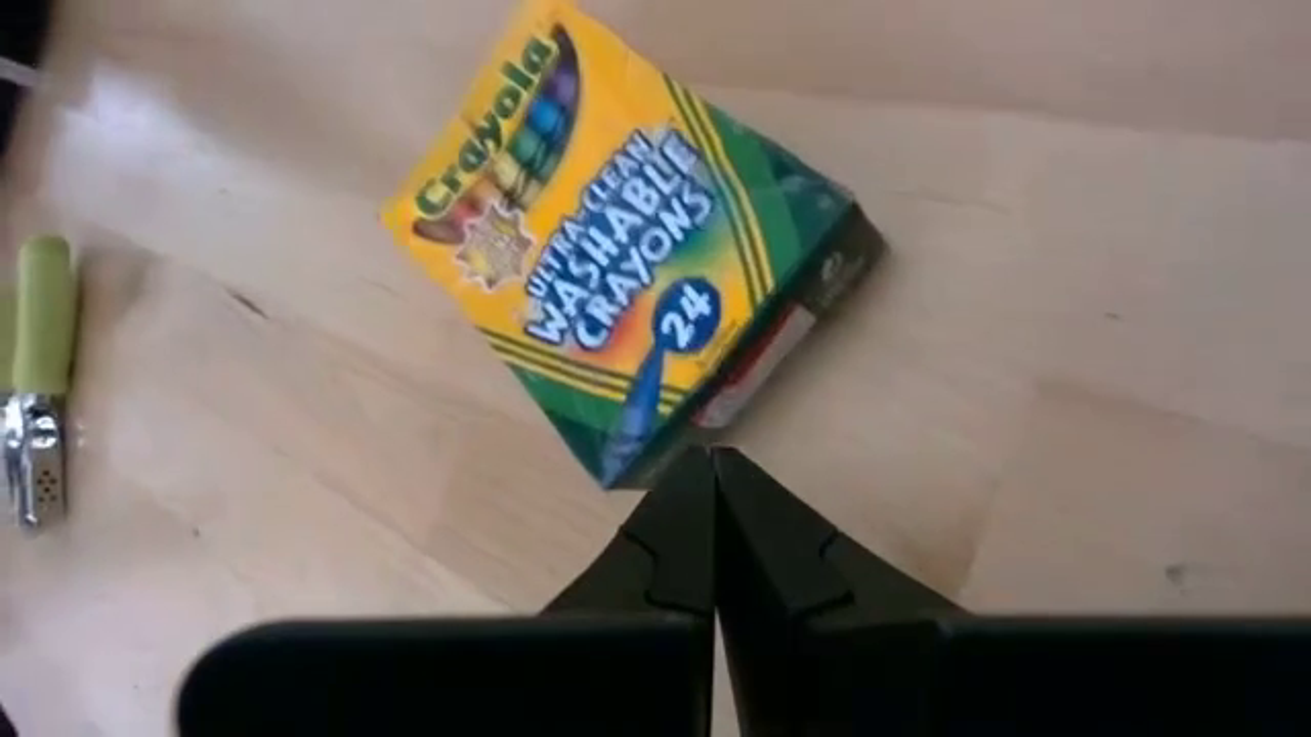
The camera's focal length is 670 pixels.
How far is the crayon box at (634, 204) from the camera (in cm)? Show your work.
Real span ≈ 6.9 cm
Edge pixels: (498, 353), (721, 110)
Span in the image = √((721 - 498)² + (353 - 110)²) = 330 px
Depth = focal length · real span / span in the image = 670 · 6.9 / 330 = 14.0 cm
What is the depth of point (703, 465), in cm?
9.7
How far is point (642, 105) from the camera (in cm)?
14.0
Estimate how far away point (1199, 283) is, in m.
0.11
